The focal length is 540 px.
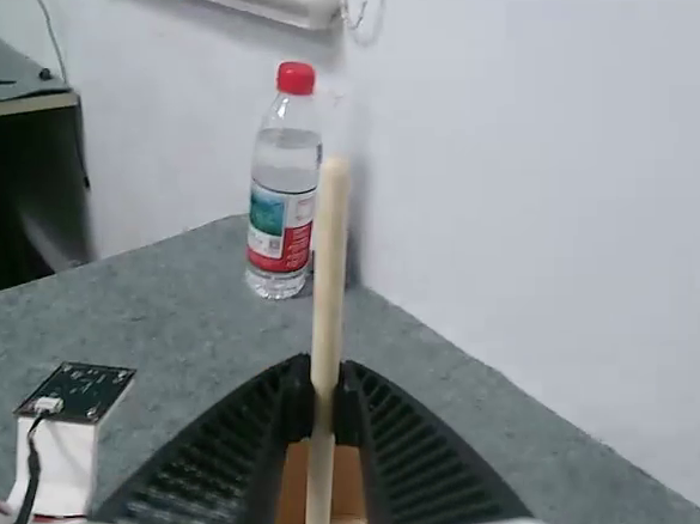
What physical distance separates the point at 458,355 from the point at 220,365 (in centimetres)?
21.3

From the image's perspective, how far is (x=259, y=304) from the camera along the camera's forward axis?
53.5 cm

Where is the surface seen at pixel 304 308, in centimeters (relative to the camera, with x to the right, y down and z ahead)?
(-4.5, 4.5, 53.3)

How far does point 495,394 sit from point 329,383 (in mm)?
376

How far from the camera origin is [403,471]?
3.53 inches

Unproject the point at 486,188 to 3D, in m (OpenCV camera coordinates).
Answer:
(0.108, -0.058, 0.432)

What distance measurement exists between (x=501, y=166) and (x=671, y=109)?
0.12m

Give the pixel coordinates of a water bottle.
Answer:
(282, 186)

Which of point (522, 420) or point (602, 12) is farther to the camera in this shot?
point (522, 420)

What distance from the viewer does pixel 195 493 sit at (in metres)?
0.08

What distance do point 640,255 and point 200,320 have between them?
371 millimetres

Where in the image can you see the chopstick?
[328,245]

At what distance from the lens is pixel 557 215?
399mm

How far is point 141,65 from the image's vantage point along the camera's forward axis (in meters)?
0.73

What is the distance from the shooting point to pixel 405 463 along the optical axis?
9.1cm

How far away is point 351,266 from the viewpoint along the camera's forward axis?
22.72 inches

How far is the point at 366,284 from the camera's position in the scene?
571mm

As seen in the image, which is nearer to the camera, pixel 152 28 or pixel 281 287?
pixel 281 287

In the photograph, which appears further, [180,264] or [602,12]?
[180,264]
